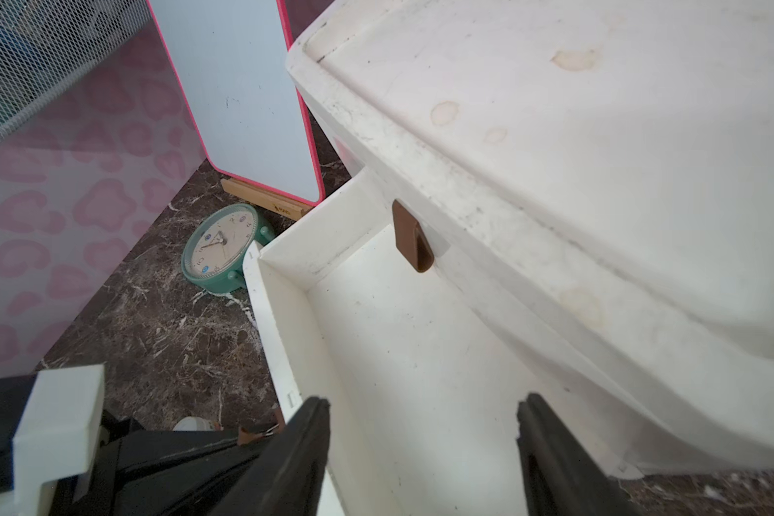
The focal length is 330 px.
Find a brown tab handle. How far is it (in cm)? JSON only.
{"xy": [413, 245], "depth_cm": 16.4}
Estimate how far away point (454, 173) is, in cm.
11.1
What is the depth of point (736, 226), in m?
0.087
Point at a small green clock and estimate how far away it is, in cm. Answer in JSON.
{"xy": [213, 255], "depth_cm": 47.0}
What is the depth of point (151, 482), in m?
0.170
